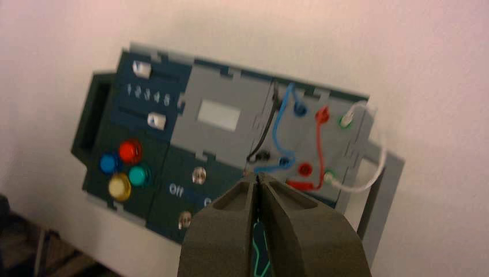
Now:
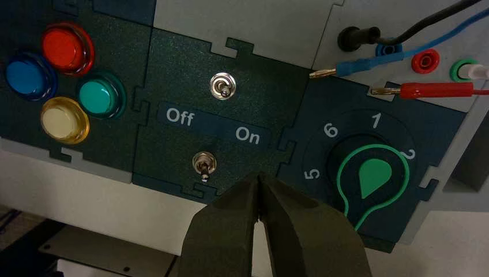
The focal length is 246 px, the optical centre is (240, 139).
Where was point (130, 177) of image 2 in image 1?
[145, 223]
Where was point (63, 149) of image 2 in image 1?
[114, 203]
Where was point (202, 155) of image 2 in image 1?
[185, 213]
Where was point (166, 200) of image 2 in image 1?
[171, 252]
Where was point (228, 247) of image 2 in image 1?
on the gripper
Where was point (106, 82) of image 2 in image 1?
[143, 168]
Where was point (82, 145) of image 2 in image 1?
[125, 202]
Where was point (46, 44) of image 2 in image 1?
[121, 148]
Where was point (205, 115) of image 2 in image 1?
[189, 190]
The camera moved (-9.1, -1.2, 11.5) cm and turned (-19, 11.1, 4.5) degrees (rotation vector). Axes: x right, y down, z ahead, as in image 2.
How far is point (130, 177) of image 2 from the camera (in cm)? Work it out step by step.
Same point in image 1: (145, 223)
Lens distortion: small
Corrected for the turn = (145, 223) rotated by (19, -11.1, -4.5) degrees = (97, 151)
Shift in x = 97 - 130 = -33 px
Pixels from centre = 97 - 240 = -143 px
Depth = (focal length × move right - pixels from centre × move ahead) / shift = (246 × (-9.1) - (-143) × 11.5) / (-33) = (-2238.6 - (-1644.5)) / (-33) = -594.1 / (-33) = 18.0 cm
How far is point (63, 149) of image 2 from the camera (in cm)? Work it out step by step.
Same point in image 1: (114, 203)
Lens distortion: small
Corrected for the turn = (114, 203) rotated by (19, -11.1, -4.5) degrees = (56, 135)
Shift in y = 135 - 149 = -14 px
Pixels from centre = 135 - 139 = -4 px
Depth = (focal length × move down - pixels from centre × move ahead) / shift = (246 × (-1.2) - (-4) × 11.5) / (-14) = (-295.2 - (-46)) / (-14) = -249.2 / (-14) = 17.8 cm
